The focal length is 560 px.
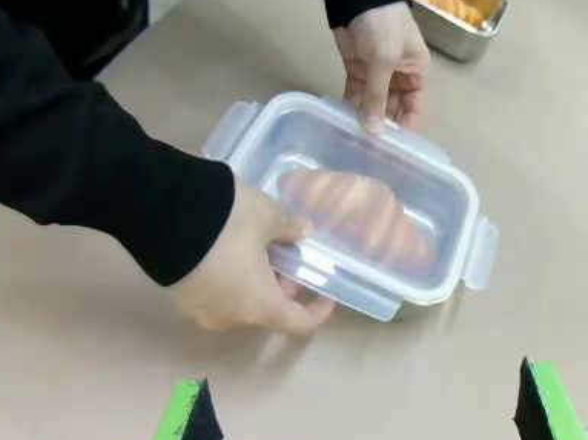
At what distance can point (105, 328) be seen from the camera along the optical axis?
1.288 feet

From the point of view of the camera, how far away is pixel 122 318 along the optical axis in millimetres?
400

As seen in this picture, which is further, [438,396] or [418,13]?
[418,13]

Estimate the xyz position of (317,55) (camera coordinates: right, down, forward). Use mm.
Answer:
(23, -178, 586)

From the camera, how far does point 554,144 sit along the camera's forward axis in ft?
1.947

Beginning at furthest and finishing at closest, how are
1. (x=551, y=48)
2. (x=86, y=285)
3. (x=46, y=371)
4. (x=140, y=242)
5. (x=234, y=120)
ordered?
(x=551, y=48) > (x=234, y=120) > (x=86, y=285) > (x=46, y=371) > (x=140, y=242)

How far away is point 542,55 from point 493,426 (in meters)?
0.515

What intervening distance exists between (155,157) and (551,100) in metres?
0.539

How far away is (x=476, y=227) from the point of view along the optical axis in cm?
46.4

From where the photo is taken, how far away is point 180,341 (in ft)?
1.311

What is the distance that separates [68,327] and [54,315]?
15mm

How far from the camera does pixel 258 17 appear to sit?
601 mm

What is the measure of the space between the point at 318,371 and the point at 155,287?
0.139 meters

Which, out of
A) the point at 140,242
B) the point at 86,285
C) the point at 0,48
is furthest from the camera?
the point at 86,285

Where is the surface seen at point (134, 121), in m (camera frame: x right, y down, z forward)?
(-0.088, -0.053, 0.295)

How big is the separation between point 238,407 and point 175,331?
72 millimetres

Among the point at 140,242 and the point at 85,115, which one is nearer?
the point at 85,115

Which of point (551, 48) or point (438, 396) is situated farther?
point (551, 48)

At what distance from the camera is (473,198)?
44.4 cm

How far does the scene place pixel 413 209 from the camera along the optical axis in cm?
47.1

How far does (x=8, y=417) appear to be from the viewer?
1.125 ft

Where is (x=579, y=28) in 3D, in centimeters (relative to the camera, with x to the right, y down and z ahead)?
(44.1, -30.4, 75.6)

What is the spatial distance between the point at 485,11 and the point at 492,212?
295 mm
